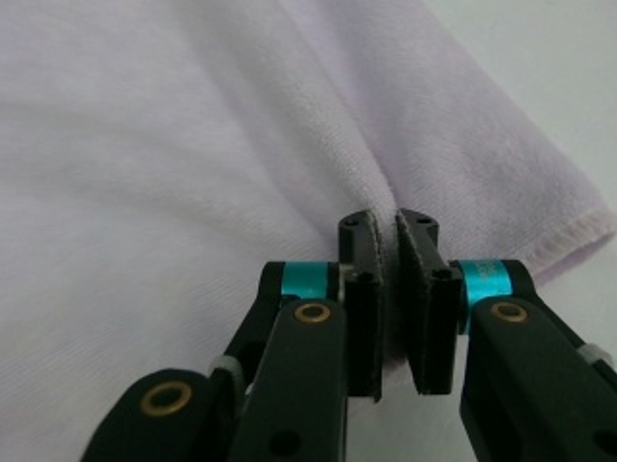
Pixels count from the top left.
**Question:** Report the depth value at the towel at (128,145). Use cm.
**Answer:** It's 12.8 cm away.

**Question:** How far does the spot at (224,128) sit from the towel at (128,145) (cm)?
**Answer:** It's about 2.8 cm.

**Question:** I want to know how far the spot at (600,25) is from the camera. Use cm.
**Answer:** It's about 14.3 cm away.

